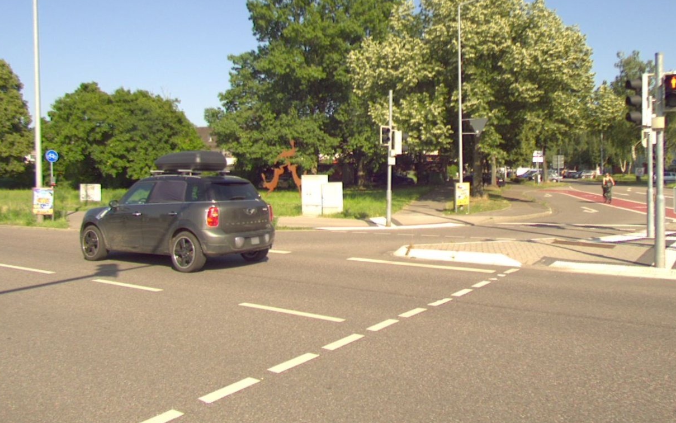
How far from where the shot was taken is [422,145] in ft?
83.5

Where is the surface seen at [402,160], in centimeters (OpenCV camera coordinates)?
(756, -576, 6452)

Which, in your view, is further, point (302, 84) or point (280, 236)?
point (302, 84)

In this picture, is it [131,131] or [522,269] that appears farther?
[131,131]

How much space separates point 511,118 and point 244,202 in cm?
2649

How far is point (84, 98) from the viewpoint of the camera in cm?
5340

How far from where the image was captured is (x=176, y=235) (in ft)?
29.6

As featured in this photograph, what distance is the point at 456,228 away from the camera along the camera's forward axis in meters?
18.6

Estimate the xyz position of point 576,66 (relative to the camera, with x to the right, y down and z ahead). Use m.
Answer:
(11.56, -6.82, 26.48)

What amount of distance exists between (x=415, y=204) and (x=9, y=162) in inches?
2131

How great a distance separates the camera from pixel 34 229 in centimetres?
1750

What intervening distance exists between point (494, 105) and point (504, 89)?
181 cm

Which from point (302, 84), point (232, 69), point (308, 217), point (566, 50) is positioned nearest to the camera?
point (308, 217)

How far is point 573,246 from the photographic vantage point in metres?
11.7

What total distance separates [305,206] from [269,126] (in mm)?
37373

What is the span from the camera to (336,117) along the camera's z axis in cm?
4573

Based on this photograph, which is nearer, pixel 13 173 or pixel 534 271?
pixel 534 271

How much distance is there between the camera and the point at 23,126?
65806mm

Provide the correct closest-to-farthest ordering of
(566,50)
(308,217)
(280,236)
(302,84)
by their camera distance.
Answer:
(280,236)
(308,217)
(566,50)
(302,84)

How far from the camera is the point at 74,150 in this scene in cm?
5165

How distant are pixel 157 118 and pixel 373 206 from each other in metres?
35.5

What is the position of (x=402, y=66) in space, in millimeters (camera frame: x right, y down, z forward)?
(3101, -6749, 26351)

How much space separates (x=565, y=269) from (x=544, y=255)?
49.0 inches
